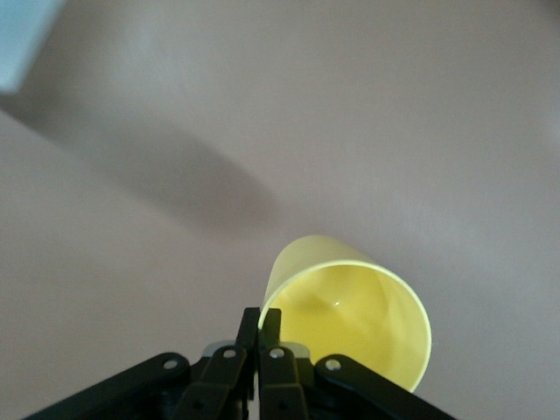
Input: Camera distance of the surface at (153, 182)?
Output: 31cm
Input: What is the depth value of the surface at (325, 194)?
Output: 32cm
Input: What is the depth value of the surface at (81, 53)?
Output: 28cm
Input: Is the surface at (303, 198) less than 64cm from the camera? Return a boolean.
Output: True
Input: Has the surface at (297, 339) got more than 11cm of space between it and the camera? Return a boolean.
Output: True
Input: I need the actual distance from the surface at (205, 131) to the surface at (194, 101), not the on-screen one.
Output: 3cm
